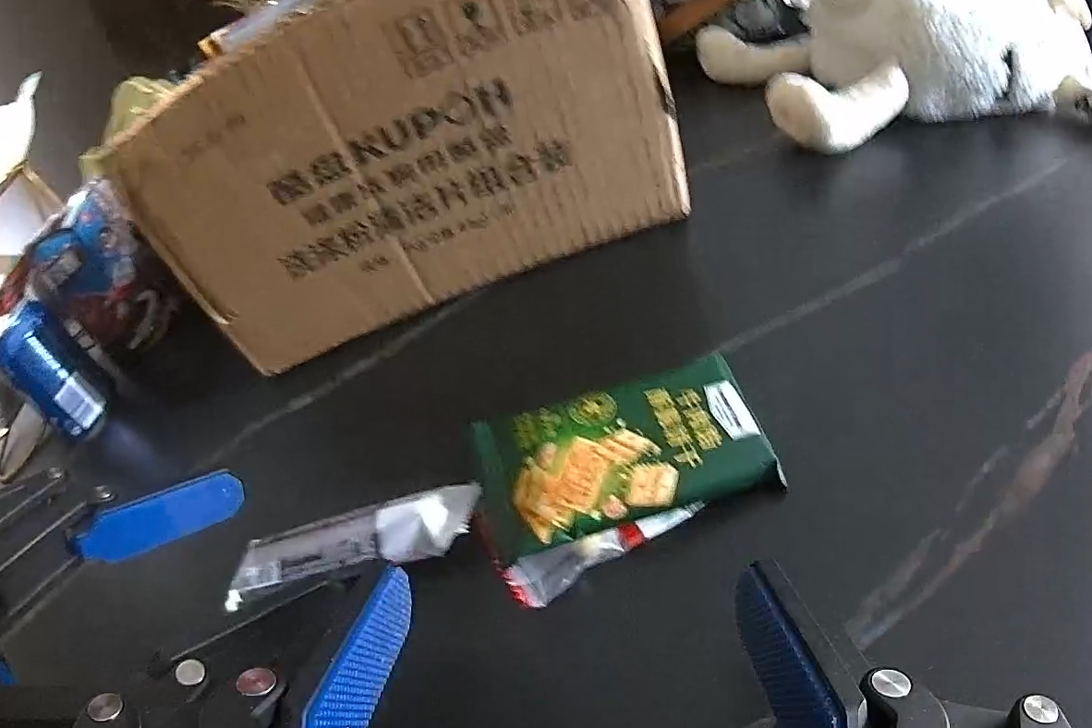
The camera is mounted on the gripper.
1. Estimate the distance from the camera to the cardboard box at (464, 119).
0.197 meters
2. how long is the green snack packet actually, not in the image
0.085 meters
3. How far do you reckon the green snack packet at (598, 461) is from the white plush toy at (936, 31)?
0.308 meters
